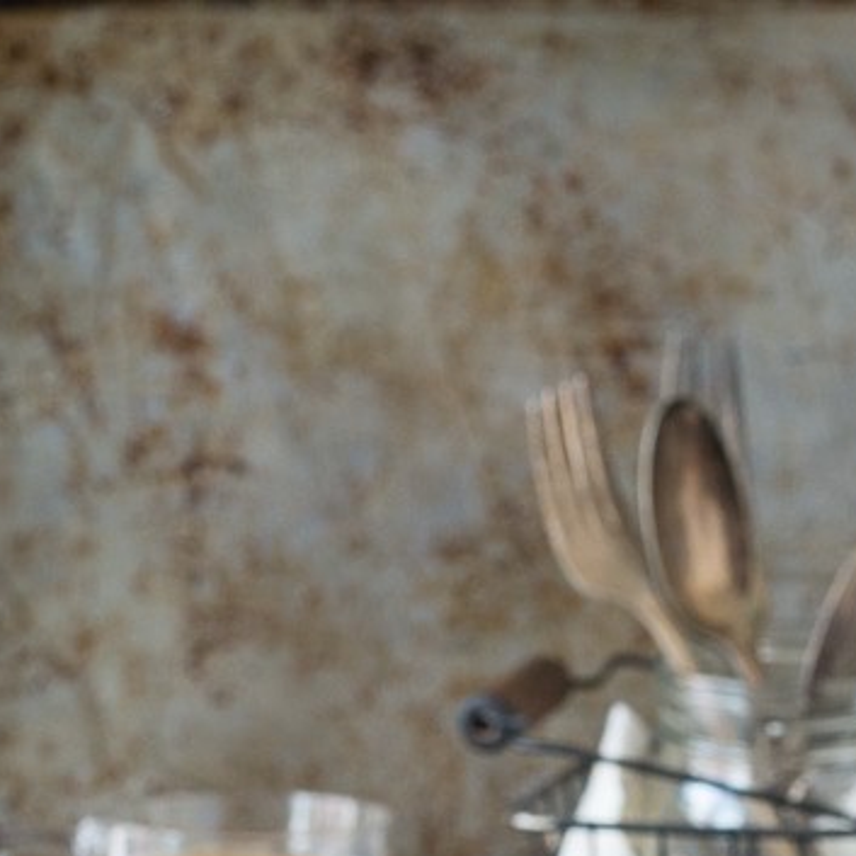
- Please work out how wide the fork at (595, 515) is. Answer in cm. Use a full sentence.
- The fork at (595, 515) is approximately 2.7cm in width.
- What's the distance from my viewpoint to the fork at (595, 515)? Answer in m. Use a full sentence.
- The distance from the camera to the fork at (595, 515) is 1.344m.
